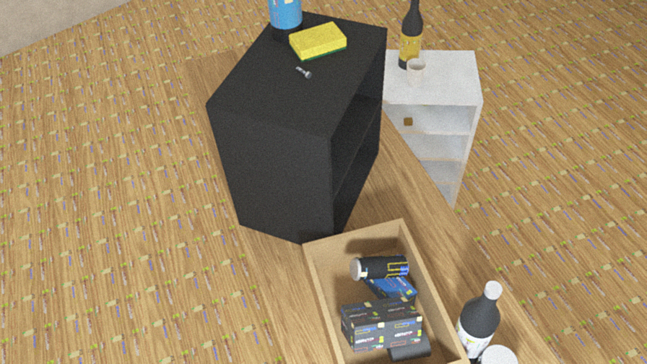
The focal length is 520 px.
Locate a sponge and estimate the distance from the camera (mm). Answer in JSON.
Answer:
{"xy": [318, 41], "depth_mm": 1170}

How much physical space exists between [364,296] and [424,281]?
0.170 metres

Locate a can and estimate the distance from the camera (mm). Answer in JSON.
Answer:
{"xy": [378, 267], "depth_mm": 1177}

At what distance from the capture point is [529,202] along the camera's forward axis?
2.500 metres

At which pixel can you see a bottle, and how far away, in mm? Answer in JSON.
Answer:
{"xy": [479, 321], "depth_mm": 1025}

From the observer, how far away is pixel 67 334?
2160 millimetres

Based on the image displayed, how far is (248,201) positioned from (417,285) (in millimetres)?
474

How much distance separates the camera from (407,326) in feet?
3.623

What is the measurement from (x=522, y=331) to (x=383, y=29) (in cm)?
79.1

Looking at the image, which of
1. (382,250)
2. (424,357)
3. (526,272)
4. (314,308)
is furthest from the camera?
(526,272)

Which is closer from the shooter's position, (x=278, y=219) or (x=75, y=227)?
(x=278, y=219)

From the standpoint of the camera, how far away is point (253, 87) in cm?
112.5

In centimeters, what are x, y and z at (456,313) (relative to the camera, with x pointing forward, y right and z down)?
(125.7, 32.2, 31.9)

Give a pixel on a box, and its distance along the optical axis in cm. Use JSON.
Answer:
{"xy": [380, 324], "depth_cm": 108.4}

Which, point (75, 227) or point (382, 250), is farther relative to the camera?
point (75, 227)

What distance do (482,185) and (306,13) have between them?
1.590 m

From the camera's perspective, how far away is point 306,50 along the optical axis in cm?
115.3

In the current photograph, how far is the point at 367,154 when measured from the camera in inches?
61.77

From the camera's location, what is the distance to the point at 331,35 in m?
1.182

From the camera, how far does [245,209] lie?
136.4 centimetres

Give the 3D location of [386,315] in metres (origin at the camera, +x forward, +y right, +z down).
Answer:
(1.110, 0.136, 0.288)
